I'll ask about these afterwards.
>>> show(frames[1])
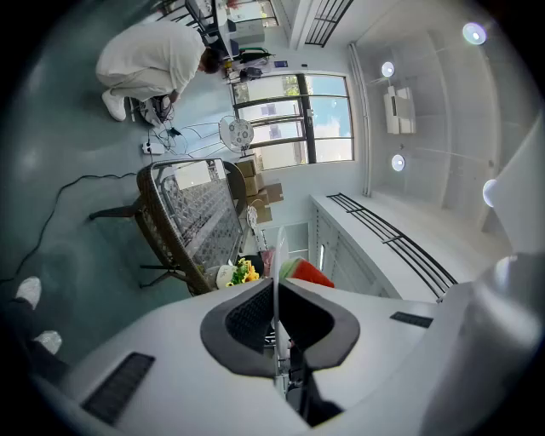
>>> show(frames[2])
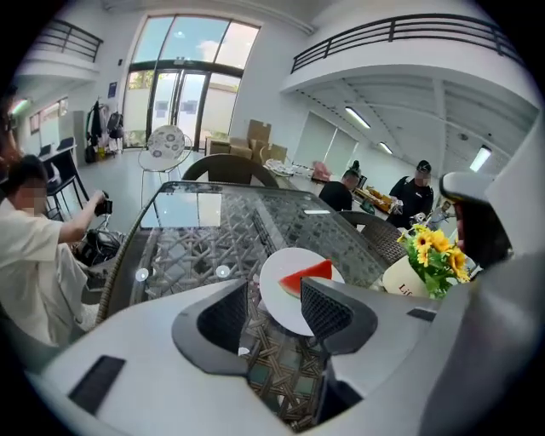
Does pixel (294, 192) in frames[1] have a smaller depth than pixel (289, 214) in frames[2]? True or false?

false

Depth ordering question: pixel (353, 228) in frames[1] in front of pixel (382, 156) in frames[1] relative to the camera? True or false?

true

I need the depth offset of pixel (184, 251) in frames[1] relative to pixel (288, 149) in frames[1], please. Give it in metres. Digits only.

-3.85

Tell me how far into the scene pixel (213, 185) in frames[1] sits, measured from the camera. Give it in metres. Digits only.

0.65

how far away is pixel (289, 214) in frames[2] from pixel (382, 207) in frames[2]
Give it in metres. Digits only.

5.98

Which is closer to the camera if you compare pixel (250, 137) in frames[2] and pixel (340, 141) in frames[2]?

pixel (250, 137) in frames[2]

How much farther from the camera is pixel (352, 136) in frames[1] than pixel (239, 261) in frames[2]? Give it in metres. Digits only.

3.66

